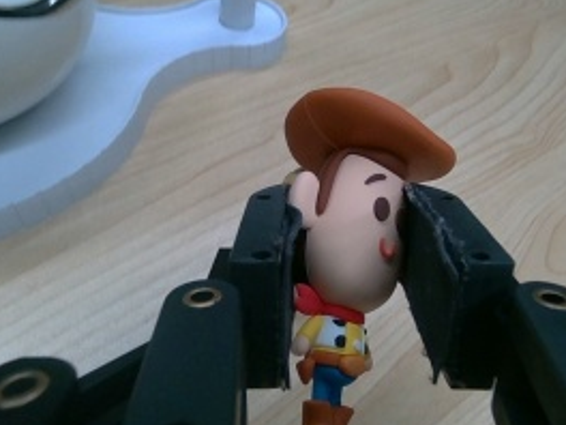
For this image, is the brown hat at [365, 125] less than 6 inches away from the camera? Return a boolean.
true
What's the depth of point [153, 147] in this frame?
roughly 8.6 inches
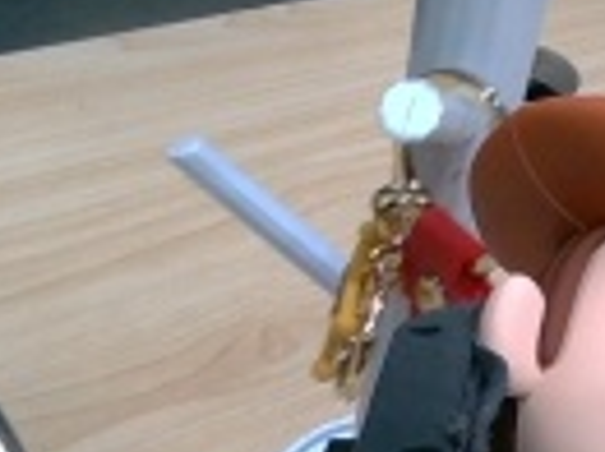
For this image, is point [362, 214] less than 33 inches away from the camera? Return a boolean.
true
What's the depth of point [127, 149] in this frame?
roughly 14.8 inches
